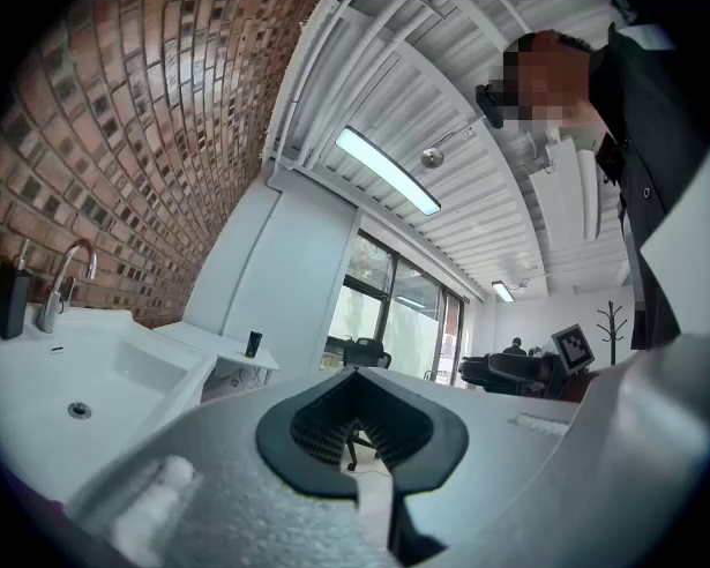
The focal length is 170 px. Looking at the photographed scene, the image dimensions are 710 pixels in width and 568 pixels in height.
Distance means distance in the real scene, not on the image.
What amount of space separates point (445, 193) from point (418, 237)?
893 millimetres

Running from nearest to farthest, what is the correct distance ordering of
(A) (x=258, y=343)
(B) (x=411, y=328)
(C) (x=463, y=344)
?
(A) (x=258, y=343) < (B) (x=411, y=328) < (C) (x=463, y=344)

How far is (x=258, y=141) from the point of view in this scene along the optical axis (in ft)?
3.541

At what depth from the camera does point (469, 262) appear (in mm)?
3127

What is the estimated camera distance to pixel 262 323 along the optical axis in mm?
1491

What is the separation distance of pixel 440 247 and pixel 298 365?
115.33 inches

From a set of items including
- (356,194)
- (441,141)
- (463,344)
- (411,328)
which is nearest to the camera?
(441,141)

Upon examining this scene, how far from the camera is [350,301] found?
2399 millimetres

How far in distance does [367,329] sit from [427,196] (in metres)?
1.881

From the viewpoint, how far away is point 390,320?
2.755 metres

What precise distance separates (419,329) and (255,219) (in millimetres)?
3121

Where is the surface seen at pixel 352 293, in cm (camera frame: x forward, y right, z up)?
(243.4, -3.2, -13.8)

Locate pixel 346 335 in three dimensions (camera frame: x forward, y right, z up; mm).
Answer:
(2306, -109, -701)

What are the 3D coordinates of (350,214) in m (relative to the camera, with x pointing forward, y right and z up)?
(2.188, -0.059, 0.920)

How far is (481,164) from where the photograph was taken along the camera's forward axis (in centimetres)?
138.9

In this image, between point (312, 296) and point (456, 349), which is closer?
point (312, 296)

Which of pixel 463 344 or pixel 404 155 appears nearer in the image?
pixel 404 155

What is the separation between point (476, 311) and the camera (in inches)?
153.51

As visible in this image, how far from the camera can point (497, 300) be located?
3.937 meters

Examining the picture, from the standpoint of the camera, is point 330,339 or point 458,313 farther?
point 458,313

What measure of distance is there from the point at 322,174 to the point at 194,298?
6.238 feet

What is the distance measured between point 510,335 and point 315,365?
4503mm

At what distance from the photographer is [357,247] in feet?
8.385
